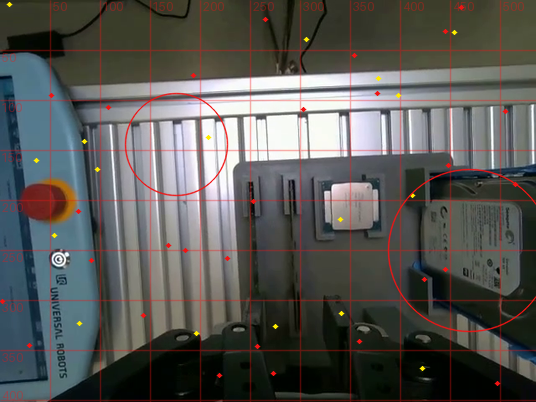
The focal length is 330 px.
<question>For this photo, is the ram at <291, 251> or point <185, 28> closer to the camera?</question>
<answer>the ram at <291, 251></answer>
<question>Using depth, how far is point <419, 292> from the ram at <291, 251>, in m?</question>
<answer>0.119 m</answer>
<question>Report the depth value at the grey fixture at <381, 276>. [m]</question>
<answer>0.312 m</answer>
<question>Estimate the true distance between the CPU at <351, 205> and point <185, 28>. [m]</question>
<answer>1.078 m</answer>
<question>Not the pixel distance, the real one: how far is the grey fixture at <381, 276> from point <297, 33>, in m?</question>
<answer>1.013 m</answer>
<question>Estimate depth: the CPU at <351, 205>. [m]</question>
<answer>0.295 m</answer>
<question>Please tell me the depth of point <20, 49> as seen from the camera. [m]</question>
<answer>1.110 m</answer>
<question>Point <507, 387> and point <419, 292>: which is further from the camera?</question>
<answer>point <419, 292></answer>
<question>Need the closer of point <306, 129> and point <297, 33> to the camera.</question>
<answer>point <306, 129></answer>
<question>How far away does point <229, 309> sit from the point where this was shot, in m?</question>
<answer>0.320 m</answer>
